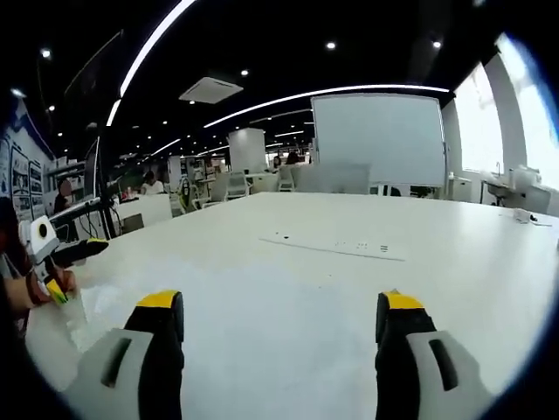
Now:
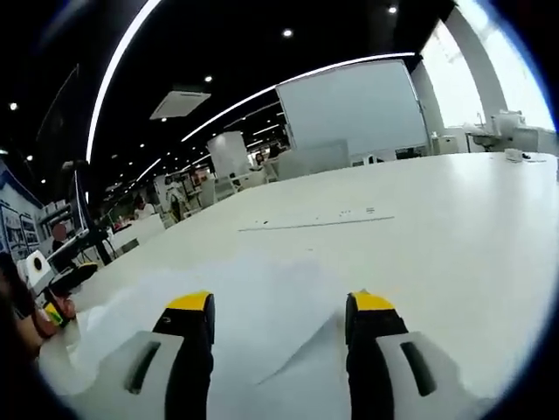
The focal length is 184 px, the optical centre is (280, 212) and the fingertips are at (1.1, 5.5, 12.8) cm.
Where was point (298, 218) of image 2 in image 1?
[316, 239]
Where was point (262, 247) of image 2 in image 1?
[280, 262]
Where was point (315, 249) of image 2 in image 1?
[332, 277]
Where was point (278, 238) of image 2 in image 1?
[295, 257]
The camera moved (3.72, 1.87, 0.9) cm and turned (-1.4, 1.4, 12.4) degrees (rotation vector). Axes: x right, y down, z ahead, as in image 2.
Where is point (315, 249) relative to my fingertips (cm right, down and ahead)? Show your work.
In image 1: (332, 277)
Lens distortion: too large to triangulate
Depth ~ 22.1 cm
Right of the camera ~ 4.4 cm
Down from the camera ~ 4.6 cm
From the fingertips = (right, down, depth) - fingertips = (4.4, 4.6, 22.1) - (1.1, 5.5, 12.8) = (3.3, -0.9, 9.3) cm
Between the fingers? no
